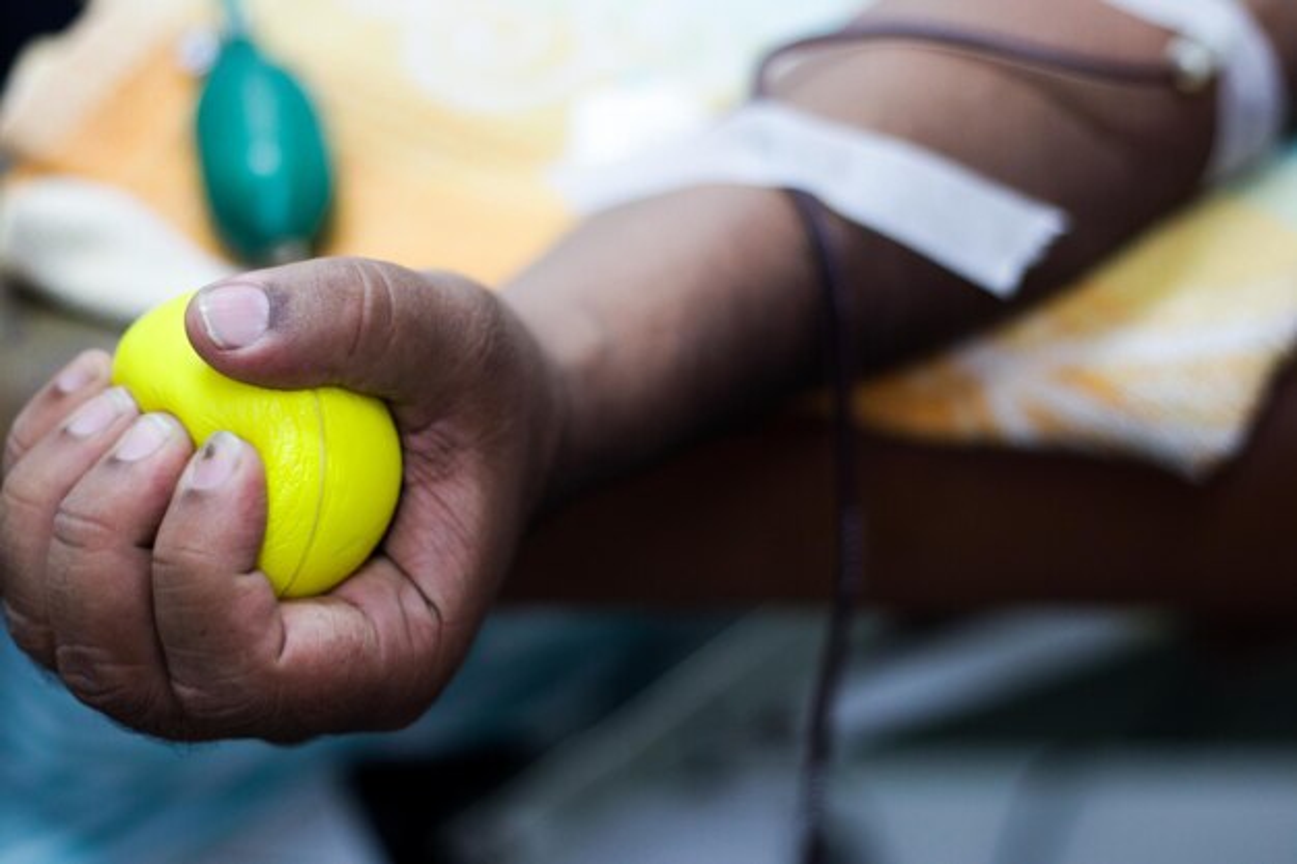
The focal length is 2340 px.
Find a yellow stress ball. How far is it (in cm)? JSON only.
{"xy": [291, 444], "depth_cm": 50.5}
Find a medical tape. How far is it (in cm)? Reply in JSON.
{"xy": [846, 185], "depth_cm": 67.5}
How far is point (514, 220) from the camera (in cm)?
73.7
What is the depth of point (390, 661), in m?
0.524
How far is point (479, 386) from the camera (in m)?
0.543
